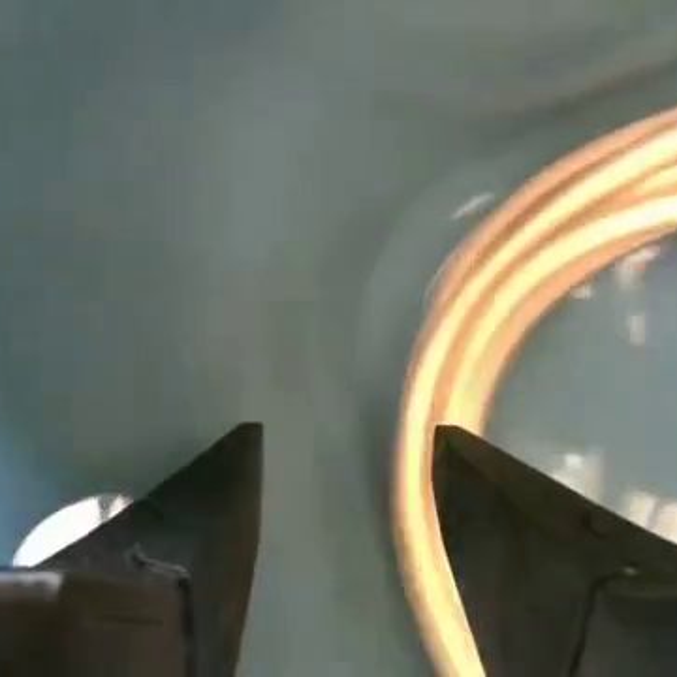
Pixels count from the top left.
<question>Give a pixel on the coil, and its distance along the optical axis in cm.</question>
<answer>(508,245), 11.9cm</answer>
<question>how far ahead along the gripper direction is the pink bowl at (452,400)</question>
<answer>This image doesn't seem to have a pink bowl in it.</answer>
